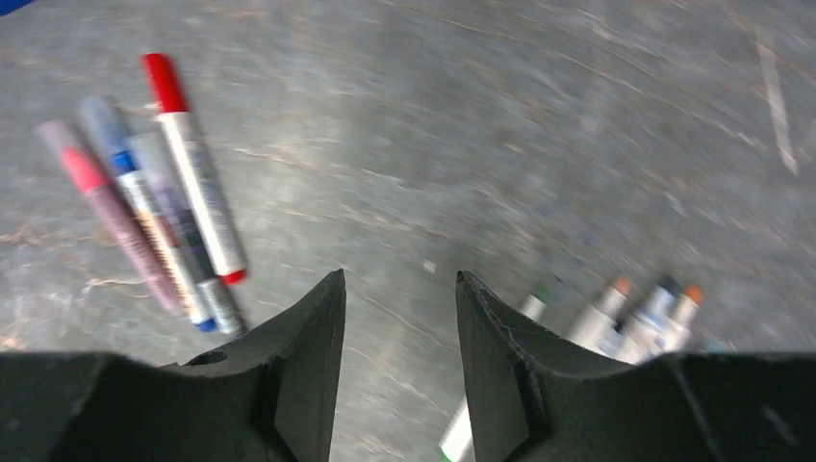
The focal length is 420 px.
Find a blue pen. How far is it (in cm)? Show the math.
Pixel: (103, 120)
Opposite edges: (89, 96), (214, 326)
Size in the image = √((214 − 89)² + (326 − 96)²) = 262 px
Actual size ≈ 13.8 cm
Distance = focal length × actual size / size in the image = 420 × 13.8 / 262 = 22.1 cm
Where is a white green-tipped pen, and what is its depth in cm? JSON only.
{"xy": [457, 440], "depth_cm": 23.1}
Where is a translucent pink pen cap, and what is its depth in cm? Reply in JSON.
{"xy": [89, 177], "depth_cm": 21.5}
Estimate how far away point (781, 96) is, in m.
0.201
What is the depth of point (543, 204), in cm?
21.4
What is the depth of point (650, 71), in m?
0.203
